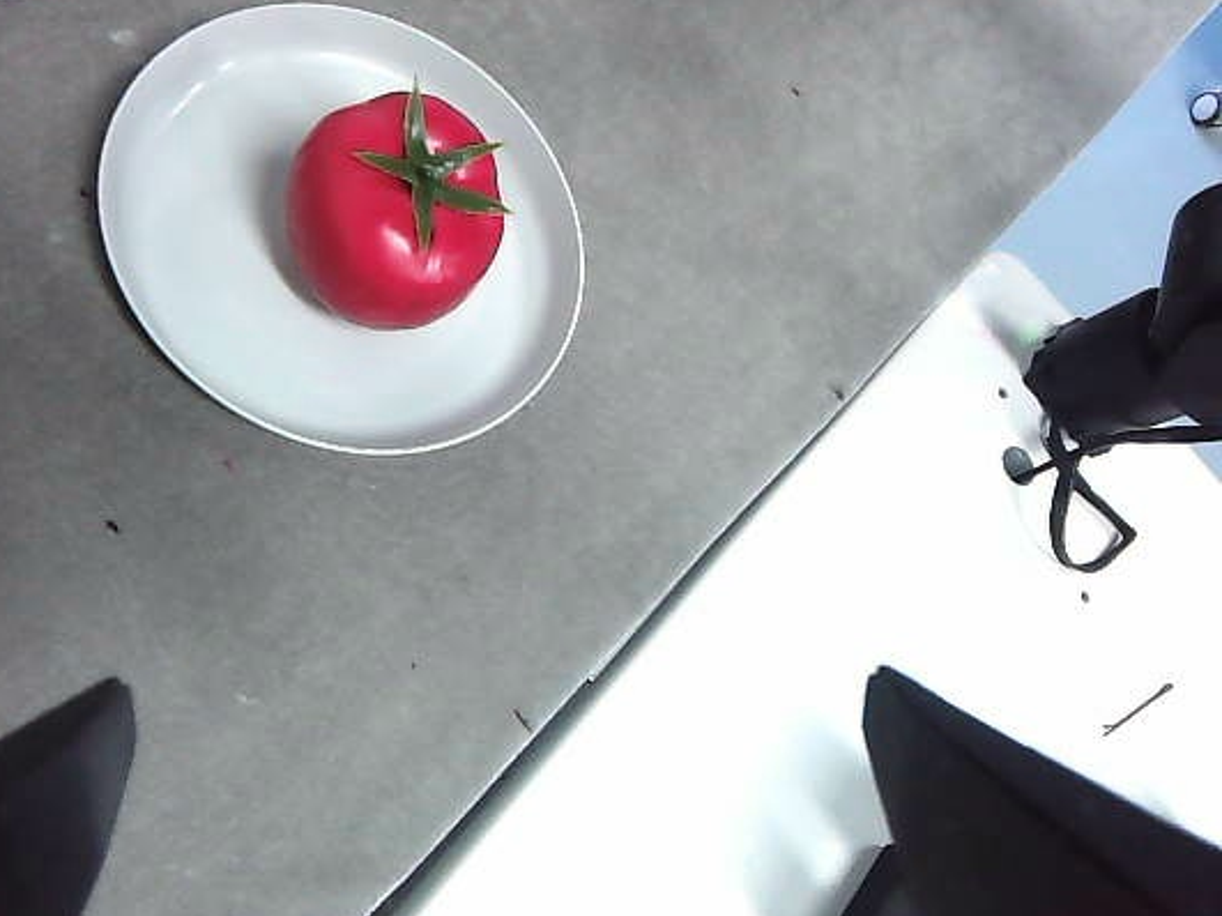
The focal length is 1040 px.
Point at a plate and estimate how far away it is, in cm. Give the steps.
Position in the image: (217, 113)
Edges: (129, 87), (552, 370)
Span in pixels = √((552 - 129)² + (370 - 87)²) = 509 px
True span ≈ 18.9 cm
Depth = focal length × true span / span in pixels = 1040 × 18.9 / 509 = 38.6 cm
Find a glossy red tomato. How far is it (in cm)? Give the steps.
Position in the image: (396, 208)
Edges: (375, 101), (416, 325)
Span in pixels = √((416 - 375)² + (325 - 101)²) = 228 px
True span ≈ 7.9 cm
Depth = focal length × true span / span in pixels = 1040 × 7.9 / 228 = 36.0 cm
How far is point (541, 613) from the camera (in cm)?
39.8
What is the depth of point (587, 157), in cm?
47.2
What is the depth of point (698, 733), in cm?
40.7
